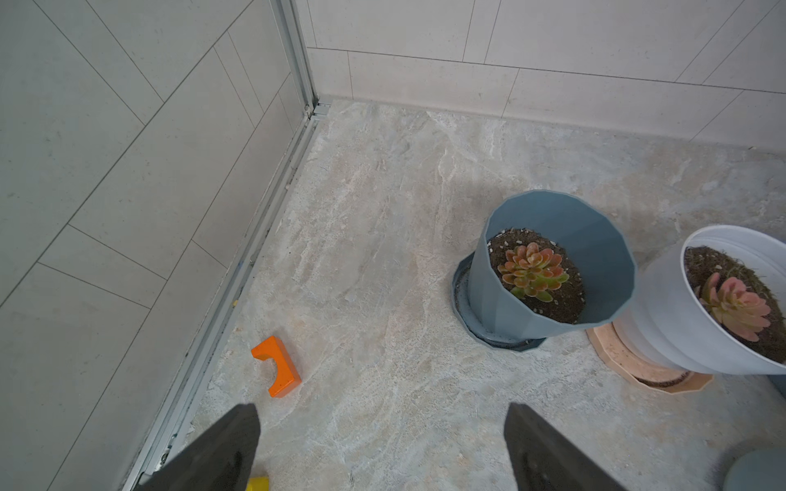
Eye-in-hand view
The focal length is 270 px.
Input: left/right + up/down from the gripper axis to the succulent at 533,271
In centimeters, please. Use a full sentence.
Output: Aligning the claw with the succulent at 533,271 in the end effector's frame takes 15.6 centimeters right and 5.1 centimeters down.
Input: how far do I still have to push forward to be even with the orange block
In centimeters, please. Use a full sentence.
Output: The gripper's remaining advance to be level with the orange block is 18.0 centimeters.
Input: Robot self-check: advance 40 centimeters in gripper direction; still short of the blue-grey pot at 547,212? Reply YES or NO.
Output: NO
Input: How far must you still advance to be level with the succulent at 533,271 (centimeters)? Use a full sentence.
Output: The along-axis distance from the fingertips to the succulent at 533,271 works out to 18.2 centimeters.
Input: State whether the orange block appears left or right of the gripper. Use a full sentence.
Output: Measured against the claw, the orange block lies left.
